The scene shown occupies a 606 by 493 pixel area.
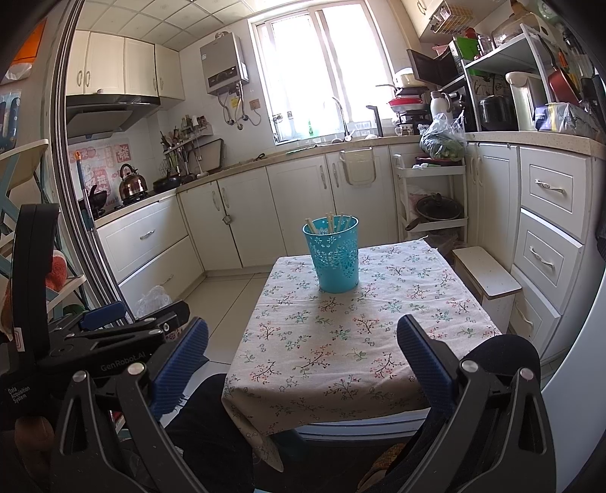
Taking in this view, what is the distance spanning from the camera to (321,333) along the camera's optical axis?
436mm

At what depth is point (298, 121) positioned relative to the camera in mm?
1716

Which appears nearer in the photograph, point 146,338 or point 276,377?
point 146,338

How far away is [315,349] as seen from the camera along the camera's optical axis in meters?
0.40

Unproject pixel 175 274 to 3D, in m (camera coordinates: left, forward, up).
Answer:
(0.899, 1.467, -0.145)

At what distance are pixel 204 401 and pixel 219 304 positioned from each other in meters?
1.16

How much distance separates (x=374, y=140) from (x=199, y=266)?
1.55 meters

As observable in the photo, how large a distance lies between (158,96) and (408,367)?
2254 millimetres

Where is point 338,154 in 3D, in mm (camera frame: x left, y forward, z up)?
(-205, 1232, 564)

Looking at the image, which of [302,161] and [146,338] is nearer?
[146,338]

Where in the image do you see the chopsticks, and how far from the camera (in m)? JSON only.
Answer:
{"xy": [331, 222], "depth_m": 0.587}

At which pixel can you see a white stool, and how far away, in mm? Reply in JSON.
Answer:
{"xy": [487, 275], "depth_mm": 674}

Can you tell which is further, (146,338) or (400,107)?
(400,107)

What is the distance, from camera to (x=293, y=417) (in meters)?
0.34

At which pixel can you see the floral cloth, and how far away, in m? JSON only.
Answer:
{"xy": [341, 341], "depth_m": 0.404}

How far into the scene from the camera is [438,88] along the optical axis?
3.674 ft

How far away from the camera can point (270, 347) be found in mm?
424

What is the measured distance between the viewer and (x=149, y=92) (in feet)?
3.96

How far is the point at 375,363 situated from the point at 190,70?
101.42 inches

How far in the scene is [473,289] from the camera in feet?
2.33
